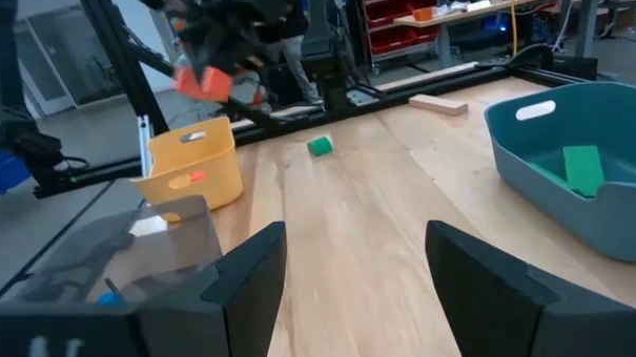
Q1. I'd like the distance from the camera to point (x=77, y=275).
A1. around 327 mm

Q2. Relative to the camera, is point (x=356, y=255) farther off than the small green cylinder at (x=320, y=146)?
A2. no

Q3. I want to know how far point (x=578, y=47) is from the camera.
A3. around 2783 mm

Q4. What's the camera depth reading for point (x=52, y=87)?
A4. around 4773 mm

